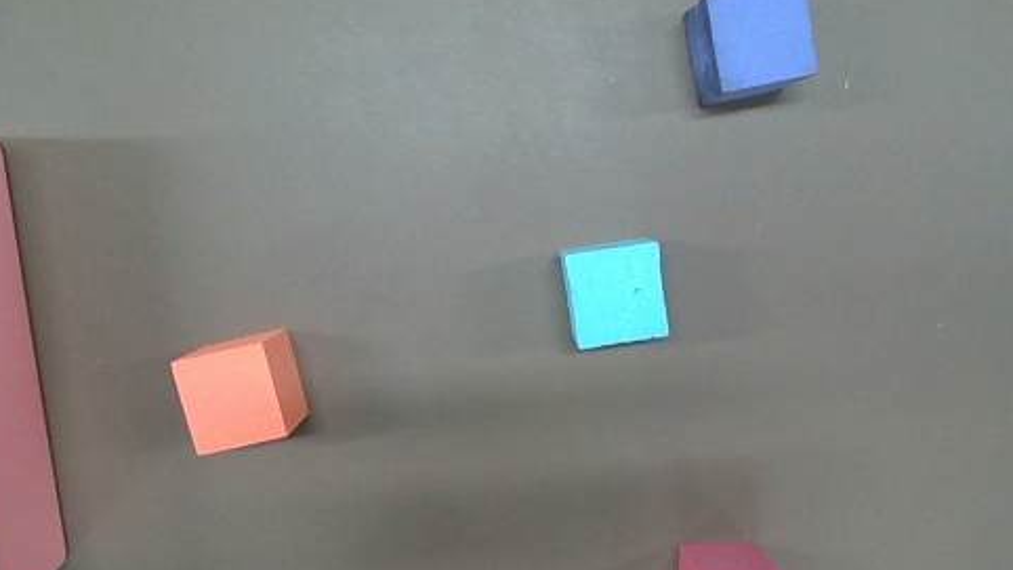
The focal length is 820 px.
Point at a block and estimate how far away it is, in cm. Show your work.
Position in the image: (238, 388)
Endpoints: (183, 407), (299, 378)
Apparent span = √((299 - 183)² + (407 - 378)²) = 120 px
Physical span ≈ 7.5 cm
Depth = focal length · physical span / apparent span = 820 · 7.5 / 120 = 51.2 cm
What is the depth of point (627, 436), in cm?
58.2
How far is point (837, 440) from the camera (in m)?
0.585
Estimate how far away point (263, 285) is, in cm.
55.7
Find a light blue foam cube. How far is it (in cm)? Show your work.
Position in the image: (612, 282)
Endpoints: (609, 245), (623, 343)
Apparent span = √((623 - 609)² + (343 - 245)²) = 99 px
Physical span ≈ 6.1 cm
Depth = focal length · physical span / apparent span = 820 · 6.1 / 99 = 50.5 cm
